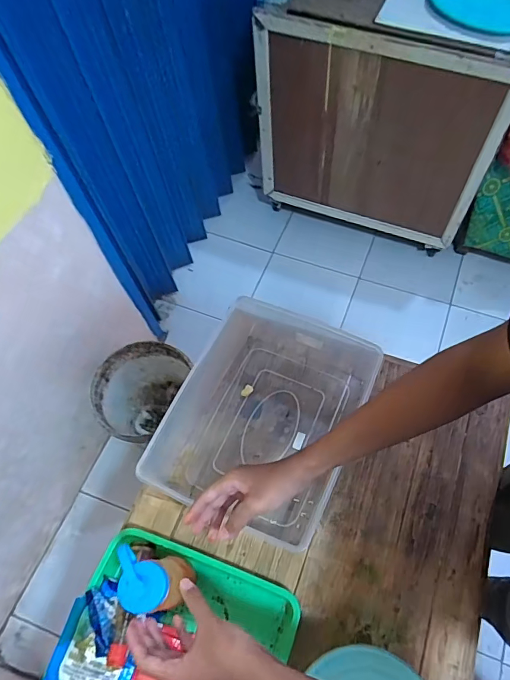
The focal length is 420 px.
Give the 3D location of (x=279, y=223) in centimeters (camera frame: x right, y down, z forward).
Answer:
(12.6, -53.2, 202.3)

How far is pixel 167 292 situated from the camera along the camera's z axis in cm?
186.1

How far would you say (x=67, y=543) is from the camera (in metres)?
1.409

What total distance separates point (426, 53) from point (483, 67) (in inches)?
6.20

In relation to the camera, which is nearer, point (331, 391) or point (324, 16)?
point (331, 391)

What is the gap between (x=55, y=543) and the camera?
142.2 cm

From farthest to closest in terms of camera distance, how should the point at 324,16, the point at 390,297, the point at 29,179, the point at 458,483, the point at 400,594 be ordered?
the point at 390,297 → the point at 324,16 → the point at 29,179 → the point at 458,483 → the point at 400,594

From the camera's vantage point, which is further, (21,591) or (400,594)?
(21,591)

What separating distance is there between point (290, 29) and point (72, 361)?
1.162 m

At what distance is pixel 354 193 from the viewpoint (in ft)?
5.513

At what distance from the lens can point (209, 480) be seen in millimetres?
748

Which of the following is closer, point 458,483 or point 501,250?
point 458,483

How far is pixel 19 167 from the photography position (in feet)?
3.141

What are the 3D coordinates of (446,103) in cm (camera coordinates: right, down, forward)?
(55.5, -67.1, 122.2)

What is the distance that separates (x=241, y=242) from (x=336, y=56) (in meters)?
0.853

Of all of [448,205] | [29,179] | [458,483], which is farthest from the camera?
[448,205]

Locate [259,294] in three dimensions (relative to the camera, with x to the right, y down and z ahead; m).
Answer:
(0.029, -0.191, 1.856)

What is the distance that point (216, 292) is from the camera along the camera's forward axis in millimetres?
1880

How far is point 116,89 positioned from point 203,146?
58.3cm

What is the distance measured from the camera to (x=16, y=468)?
121.1 cm

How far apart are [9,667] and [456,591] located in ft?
4.579

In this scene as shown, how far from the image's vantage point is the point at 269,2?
1306 mm

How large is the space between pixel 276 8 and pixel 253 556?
144.9cm
